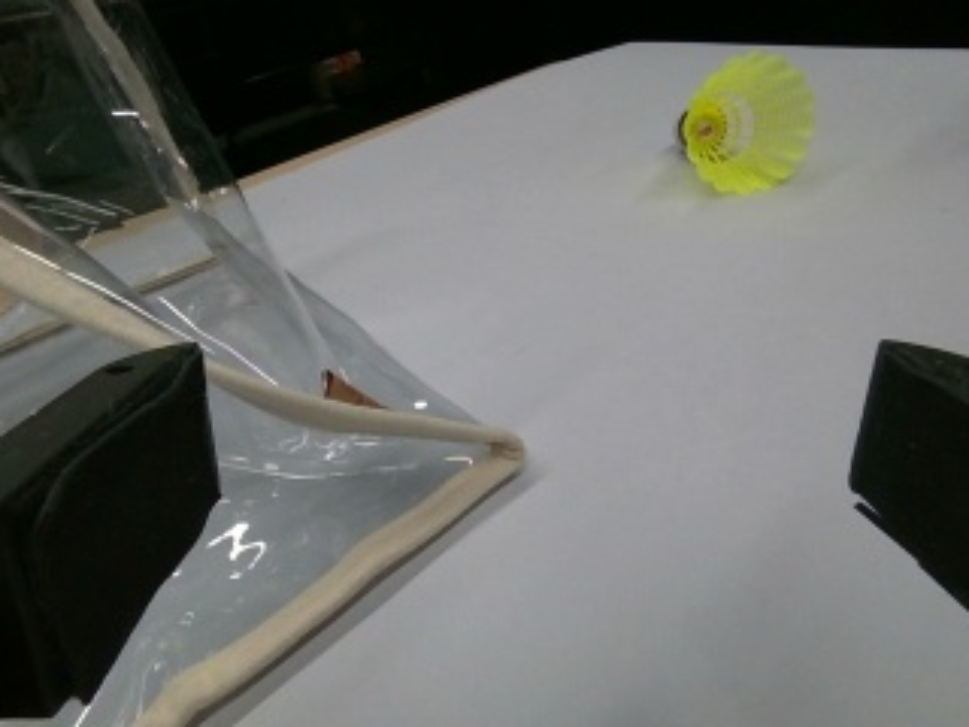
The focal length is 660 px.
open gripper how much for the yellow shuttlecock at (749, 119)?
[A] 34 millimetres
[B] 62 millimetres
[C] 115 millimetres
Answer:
B
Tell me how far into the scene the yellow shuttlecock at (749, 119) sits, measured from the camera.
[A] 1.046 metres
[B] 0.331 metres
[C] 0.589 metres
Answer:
B
